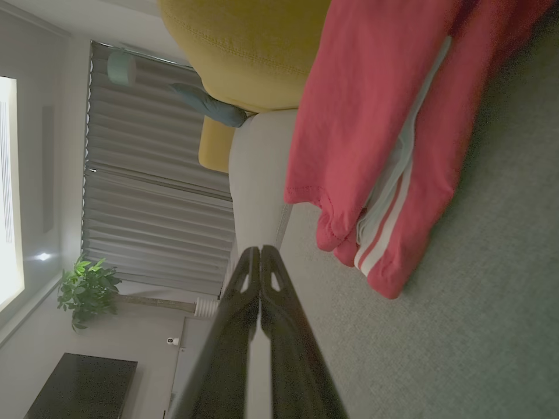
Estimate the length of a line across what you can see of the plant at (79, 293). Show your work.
True size: about 67.1 cm
Edges: (59, 303), (114, 277)
Size in the image = sqrt((114 - 59)^2 + (303 - 277)^2) = 61 px
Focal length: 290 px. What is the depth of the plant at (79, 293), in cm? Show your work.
Depth = focal length * true size / size in the image = 290 * 67.1 / 61 = 319.0 cm
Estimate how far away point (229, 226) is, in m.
4.079
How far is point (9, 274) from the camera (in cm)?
306.5
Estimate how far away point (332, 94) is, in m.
0.185
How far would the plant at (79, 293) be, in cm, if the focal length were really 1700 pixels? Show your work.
Depth = focal length * true size / size in the image = 1700 * 67.1 / 61 = 1870.0 cm
